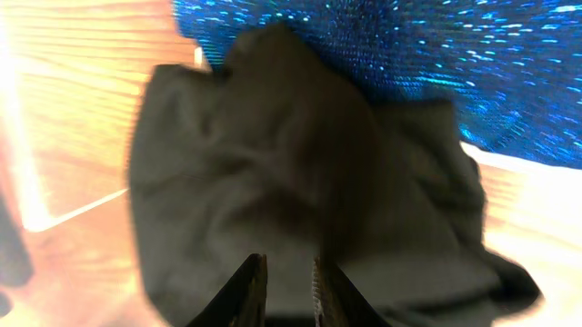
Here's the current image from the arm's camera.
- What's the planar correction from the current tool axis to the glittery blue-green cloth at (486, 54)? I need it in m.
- 0.085 m to the right, then 0.061 m up
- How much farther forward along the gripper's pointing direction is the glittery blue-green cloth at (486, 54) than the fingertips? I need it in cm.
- ~6.3 cm
